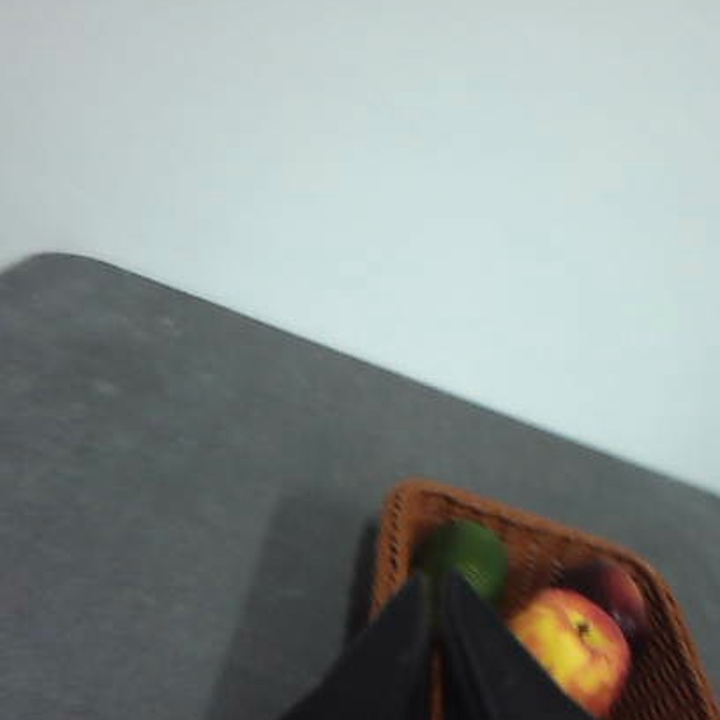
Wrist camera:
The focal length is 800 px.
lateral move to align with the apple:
6.7cm to the right
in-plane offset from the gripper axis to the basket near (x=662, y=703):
12.4cm to the right, then 24.1cm down
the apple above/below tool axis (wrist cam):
18.1cm down
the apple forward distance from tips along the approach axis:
22.5cm
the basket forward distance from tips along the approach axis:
25.5cm
